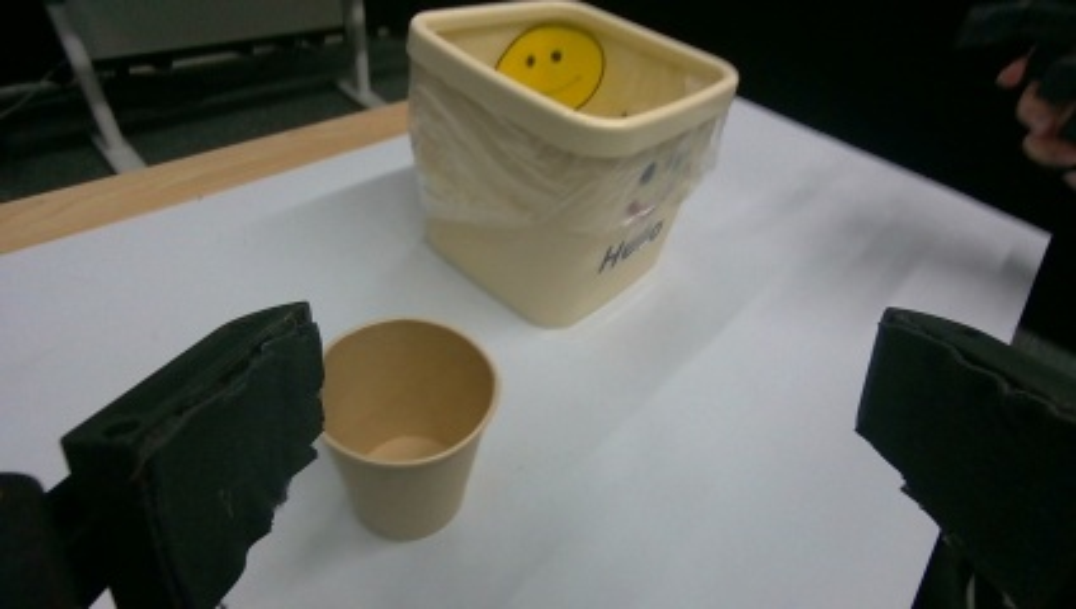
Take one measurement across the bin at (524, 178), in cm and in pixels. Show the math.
Real size ≈ 18.7 cm
Edge pixels: (408, 101), (676, 211)
Size in the image = √((676 − 408)² + (211 − 101)²) = 290 px
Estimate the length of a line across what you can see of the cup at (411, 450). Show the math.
Real size ≈ 9.6 cm
Edge pixels: (411, 320), (411, 539)
Size in the image = 539 − 320 = 219 px
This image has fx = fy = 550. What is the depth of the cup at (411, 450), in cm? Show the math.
Distance = focal length × real size / size in the image = 550 × 9.6 / 219 = 24.1 cm
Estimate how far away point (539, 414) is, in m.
0.311
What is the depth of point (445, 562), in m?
0.246
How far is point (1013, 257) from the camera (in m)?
0.513
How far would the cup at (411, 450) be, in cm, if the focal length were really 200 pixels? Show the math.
Distance = focal length × real size / size in the image = 200 × 9.6 / 219 = 8.8 cm
